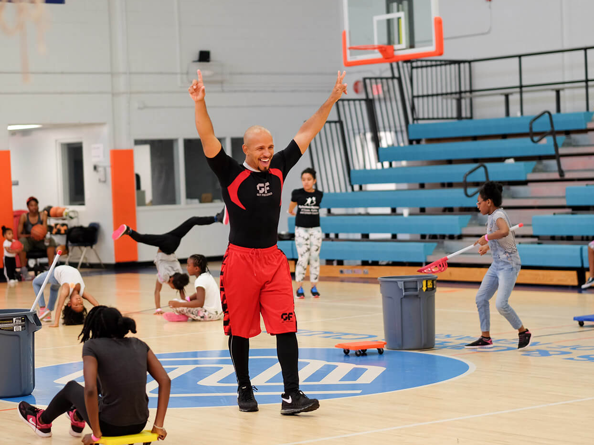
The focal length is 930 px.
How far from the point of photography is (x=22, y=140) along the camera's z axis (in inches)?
865

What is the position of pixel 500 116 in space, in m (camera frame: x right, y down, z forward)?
(4.28, -2.23, 19.63)

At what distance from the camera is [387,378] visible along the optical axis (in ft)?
25.3

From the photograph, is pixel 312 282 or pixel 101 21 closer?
pixel 312 282

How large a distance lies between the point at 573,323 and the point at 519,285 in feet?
14.1

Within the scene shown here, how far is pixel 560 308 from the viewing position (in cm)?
1193

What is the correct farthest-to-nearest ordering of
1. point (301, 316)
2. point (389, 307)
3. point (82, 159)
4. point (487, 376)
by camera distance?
point (82, 159) → point (301, 316) → point (389, 307) → point (487, 376)

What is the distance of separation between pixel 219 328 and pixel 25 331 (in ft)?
13.5

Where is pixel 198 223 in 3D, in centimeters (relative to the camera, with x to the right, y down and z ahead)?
(-134, 2, 1263)

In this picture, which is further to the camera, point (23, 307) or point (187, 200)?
point (187, 200)

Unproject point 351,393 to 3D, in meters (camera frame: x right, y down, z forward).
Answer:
(0.42, 1.32, 7.17)

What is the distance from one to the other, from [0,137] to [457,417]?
48.4 feet

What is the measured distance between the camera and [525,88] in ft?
62.6

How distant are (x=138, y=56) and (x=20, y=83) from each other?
2.66m

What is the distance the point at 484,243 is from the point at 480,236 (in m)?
7.73

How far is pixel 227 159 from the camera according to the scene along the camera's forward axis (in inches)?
253

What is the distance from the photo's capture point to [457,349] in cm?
909

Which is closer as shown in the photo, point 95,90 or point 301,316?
point 301,316

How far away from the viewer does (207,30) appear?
21.1 m

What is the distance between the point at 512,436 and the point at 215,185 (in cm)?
1653

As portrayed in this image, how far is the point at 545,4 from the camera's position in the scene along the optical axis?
1892 centimetres

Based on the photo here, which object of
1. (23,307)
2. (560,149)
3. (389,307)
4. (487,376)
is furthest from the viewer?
(560,149)

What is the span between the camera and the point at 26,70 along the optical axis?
1895 cm
